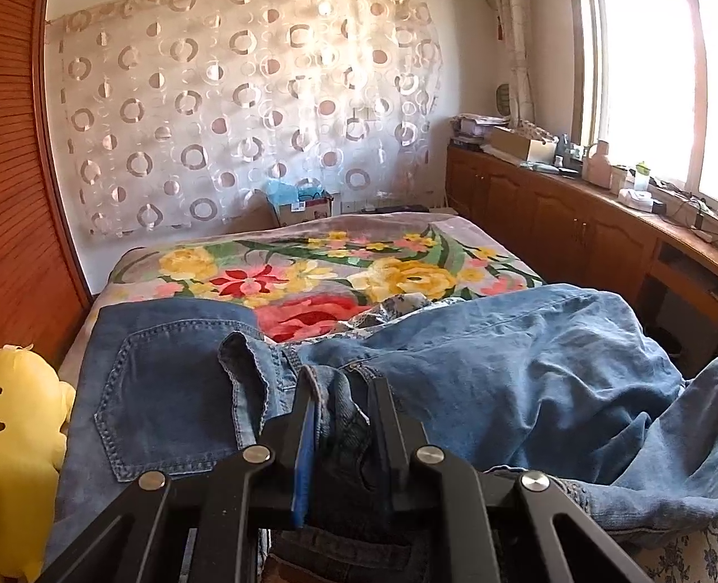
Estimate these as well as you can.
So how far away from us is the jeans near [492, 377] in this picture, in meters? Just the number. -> 0.25
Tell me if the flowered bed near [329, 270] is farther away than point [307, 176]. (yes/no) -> No.
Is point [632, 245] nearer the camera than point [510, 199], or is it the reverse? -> point [632, 245]
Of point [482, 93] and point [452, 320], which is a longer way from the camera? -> point [482, 93]
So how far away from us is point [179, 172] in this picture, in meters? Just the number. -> 1.57
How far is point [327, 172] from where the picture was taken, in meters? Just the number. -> 1.87
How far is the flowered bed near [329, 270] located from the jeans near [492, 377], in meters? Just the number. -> 0.82
